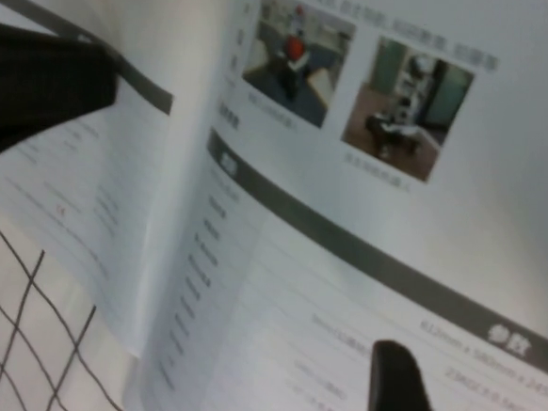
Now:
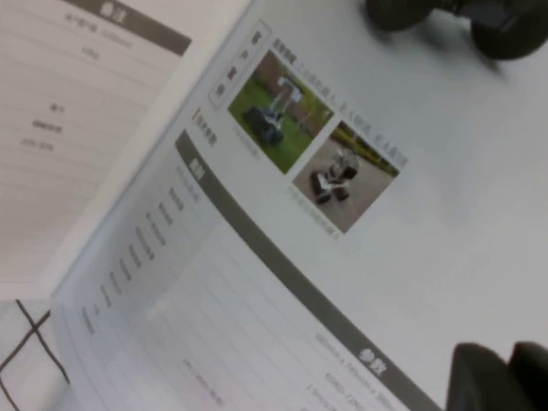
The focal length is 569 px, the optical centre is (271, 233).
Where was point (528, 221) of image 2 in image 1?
out of view
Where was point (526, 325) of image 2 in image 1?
out of view
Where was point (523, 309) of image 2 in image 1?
out of view
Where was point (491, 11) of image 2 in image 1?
out of view
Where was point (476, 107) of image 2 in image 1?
out of view
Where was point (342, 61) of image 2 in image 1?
out of view
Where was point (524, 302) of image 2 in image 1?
out of view
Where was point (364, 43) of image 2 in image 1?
out of view
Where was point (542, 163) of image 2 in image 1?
out of view
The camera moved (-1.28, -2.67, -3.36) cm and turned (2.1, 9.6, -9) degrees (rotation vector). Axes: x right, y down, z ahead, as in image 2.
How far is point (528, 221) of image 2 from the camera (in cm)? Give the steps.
In image 1: out of view, so can't triangulate
Depth ≈ 17.4 cm
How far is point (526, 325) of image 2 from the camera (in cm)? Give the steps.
In image 1: out of view, so can't triangulate
Depth ≈ 17.5 cm
